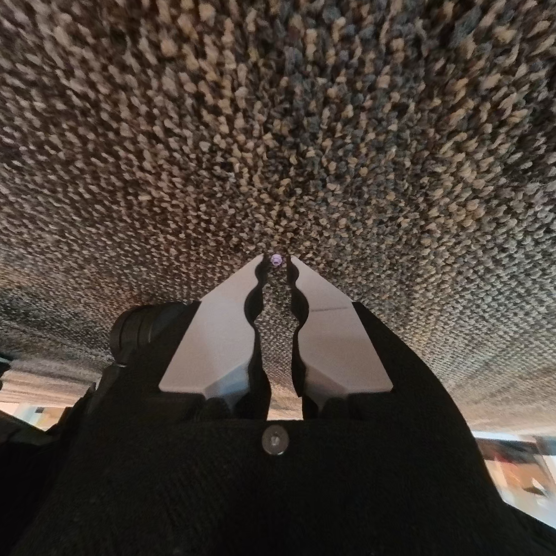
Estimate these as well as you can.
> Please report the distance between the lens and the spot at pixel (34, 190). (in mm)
123
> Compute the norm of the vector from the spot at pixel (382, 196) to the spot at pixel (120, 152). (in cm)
11.9
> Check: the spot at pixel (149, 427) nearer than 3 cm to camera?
no
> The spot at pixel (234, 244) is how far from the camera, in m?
0.146
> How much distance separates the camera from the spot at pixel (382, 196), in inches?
4.3
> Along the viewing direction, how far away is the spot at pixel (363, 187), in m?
0.106
